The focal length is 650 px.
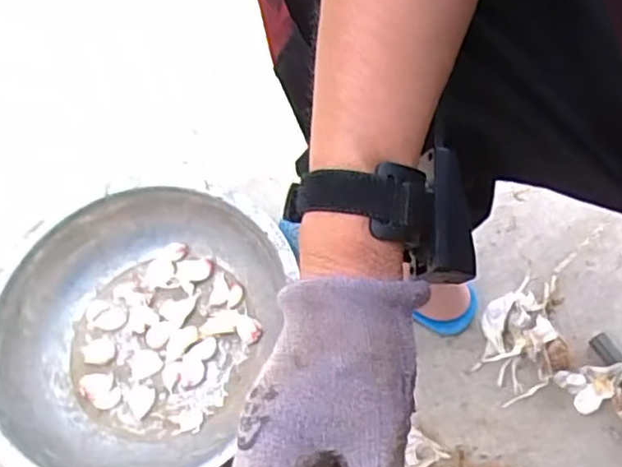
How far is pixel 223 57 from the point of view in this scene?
0.869m

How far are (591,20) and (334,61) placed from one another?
15.0 cm

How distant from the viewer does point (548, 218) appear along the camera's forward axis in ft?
2.651

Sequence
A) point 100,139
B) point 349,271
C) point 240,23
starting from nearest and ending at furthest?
point 349,271
point 240,23
point 100,139

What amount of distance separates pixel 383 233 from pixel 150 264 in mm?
611

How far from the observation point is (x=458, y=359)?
0.740m

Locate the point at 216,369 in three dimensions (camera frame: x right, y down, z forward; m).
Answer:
(-0.109, 0.157, 0.774)

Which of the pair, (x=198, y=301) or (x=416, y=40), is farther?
(x=198, y=301)

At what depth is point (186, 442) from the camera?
28.88 inches

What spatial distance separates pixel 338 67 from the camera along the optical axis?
293 mm

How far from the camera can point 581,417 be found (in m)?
0.699

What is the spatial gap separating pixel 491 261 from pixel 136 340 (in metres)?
0.442

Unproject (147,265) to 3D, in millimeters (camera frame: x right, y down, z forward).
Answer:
(-209, 41, 853)

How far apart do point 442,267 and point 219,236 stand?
52.4 cm

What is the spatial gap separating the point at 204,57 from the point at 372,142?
628mm

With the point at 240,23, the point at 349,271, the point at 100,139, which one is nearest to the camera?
the point at 349,271

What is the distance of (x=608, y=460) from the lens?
682 mm

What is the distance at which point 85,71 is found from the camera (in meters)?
0.817

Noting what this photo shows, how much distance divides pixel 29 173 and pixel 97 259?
0.641 ft

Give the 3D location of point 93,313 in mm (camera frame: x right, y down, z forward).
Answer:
(-267, 98, 828)

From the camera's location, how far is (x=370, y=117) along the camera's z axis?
0.948 ft

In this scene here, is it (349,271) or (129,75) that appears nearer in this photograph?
(349,271)

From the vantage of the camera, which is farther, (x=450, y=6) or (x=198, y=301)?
(x=198, y=301)
